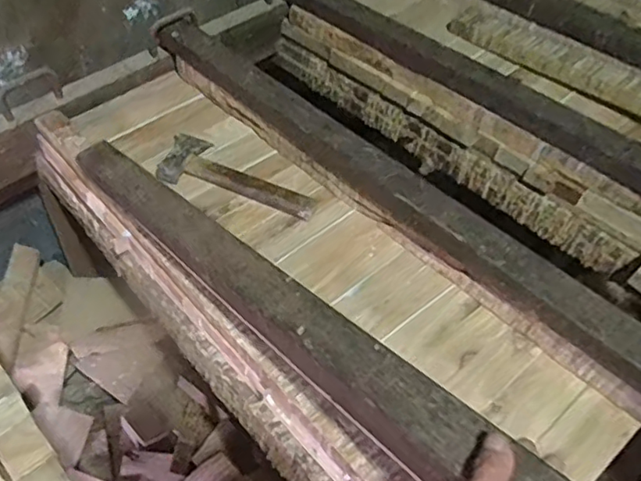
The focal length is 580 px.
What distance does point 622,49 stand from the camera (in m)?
1.190

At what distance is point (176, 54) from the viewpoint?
112.7 centimetres

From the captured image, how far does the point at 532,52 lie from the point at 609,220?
40.3 cm

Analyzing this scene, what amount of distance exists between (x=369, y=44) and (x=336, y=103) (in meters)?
0.177

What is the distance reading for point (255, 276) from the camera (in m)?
0.657

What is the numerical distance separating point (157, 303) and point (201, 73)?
47.3 centimetres

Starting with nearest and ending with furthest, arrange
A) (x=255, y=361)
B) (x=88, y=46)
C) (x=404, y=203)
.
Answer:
(x=255, y=361) → (x=404, y=203) → (x=88, y=46)

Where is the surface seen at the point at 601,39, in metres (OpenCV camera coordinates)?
(0.518, -0.381, 1.200)

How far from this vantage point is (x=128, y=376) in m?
1.309

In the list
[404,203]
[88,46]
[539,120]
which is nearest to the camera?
[404,203]

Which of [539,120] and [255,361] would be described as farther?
[539,120]

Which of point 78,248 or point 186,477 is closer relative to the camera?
point 186,477

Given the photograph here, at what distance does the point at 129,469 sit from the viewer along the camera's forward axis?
118.5 centimetres

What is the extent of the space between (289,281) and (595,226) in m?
0.637

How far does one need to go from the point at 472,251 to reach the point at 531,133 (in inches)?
13.21

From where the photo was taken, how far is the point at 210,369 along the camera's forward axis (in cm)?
83.2

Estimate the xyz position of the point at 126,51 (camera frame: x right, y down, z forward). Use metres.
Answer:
(-0.429, -0.418, 1.221)

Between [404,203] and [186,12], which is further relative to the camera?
[186,12]

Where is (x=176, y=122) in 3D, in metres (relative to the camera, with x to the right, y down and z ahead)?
(-0.286, -0.232, 1.106)

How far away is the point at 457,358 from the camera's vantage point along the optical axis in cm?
80.8

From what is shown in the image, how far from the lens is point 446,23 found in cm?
133.5

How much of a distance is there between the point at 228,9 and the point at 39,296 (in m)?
0.824

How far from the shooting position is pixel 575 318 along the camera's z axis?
76.2 cm
